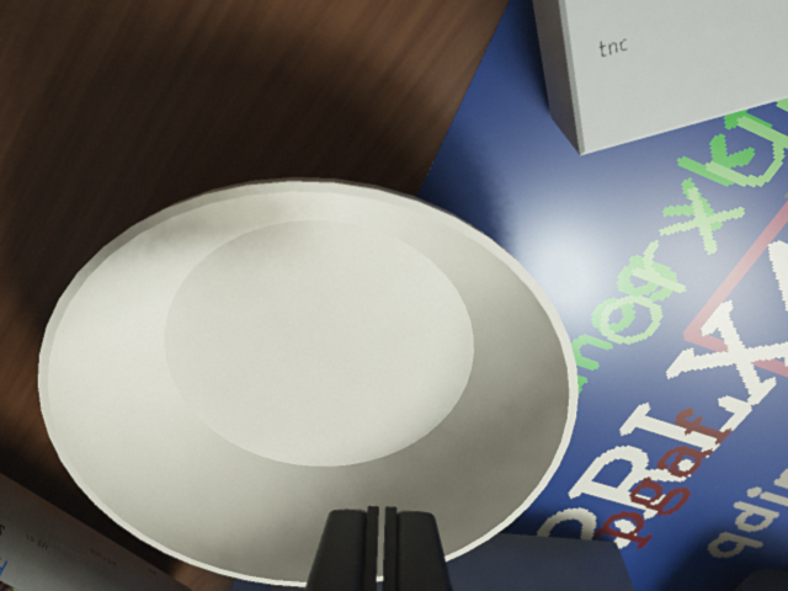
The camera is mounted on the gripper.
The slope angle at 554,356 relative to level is 69 degrees.
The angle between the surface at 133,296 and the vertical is 42 degrees.
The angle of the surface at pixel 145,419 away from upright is 43 degrees.
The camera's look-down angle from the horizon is 57 degrees.
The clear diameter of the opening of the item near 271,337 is 0.107 metres.
